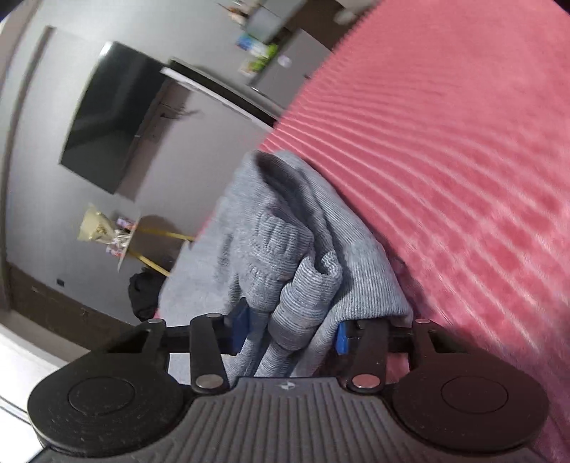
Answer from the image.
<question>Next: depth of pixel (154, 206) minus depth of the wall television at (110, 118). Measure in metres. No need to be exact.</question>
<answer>0.5 m.</answer>
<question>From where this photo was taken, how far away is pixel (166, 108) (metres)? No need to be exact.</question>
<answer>1.5 m.</answer>
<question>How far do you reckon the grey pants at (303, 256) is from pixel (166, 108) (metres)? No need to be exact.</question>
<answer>1.9 m.</answer>
